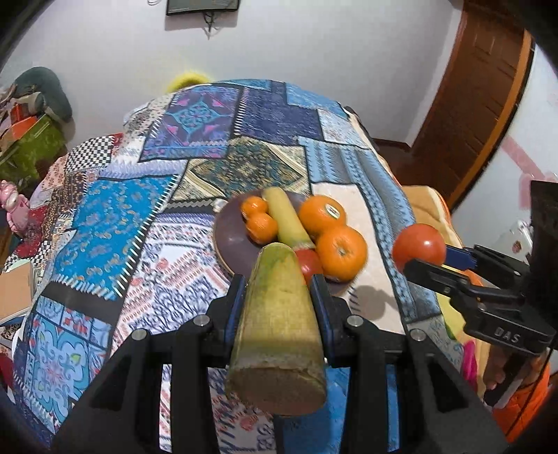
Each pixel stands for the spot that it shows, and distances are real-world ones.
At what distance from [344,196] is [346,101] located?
1.450m

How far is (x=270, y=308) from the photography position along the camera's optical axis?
0.266 feet

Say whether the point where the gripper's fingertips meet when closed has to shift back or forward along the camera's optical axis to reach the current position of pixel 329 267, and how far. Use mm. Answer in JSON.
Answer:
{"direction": "forward", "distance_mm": 94}

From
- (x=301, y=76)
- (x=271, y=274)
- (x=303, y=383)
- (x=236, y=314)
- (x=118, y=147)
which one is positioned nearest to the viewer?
(x=303, y=383)

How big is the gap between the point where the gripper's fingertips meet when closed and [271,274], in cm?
2.7

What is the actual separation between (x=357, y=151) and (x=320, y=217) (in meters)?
0.291

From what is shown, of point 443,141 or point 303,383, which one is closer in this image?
point 303,383

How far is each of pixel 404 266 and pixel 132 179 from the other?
1.491ft

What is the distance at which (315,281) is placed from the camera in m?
0.107

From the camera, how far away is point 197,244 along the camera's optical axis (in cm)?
24.8

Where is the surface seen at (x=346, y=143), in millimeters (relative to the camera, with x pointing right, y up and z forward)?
(160, 196, 473)

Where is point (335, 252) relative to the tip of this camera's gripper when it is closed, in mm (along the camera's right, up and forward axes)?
(59, 6, 93)

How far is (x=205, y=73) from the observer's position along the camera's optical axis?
98.4 cm

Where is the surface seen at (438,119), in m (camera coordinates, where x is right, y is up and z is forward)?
(1.508, 1.009, 1.438)

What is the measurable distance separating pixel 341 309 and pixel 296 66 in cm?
147.9

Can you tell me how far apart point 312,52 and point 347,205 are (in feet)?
4.223

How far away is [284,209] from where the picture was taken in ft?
0.912

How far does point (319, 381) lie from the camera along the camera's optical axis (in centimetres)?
5.5

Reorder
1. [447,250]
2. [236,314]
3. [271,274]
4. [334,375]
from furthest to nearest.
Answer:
[334,375], [447,250], [271,274], [236,314]

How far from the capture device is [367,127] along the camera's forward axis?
1.678 m

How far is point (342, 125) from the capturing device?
51.1 centimetres

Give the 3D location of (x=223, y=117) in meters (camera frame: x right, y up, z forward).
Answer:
(-0.130, 0.248, 0.438)

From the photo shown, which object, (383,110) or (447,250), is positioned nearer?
(447,250)

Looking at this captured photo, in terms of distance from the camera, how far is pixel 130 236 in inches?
9.39

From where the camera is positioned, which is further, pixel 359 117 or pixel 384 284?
pixel 359 117

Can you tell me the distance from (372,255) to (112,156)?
83.2 cm

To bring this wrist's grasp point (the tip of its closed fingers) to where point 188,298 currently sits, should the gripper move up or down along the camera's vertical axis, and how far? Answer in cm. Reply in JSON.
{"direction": "down", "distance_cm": 4.3}
